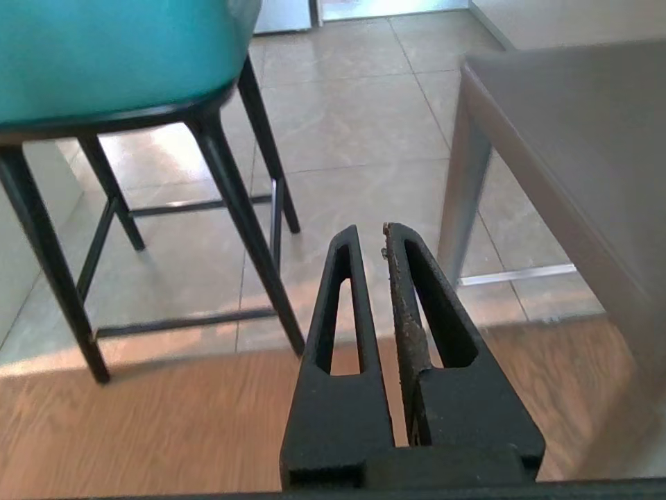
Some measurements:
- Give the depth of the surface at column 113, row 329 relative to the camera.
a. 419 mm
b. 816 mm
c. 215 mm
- b
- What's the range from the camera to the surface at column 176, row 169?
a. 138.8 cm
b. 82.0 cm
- a
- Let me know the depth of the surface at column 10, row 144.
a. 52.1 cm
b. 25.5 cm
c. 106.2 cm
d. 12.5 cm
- a
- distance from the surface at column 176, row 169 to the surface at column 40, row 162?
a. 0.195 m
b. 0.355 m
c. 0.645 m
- b
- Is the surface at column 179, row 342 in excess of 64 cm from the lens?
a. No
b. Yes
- b
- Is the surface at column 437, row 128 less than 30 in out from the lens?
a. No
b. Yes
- a
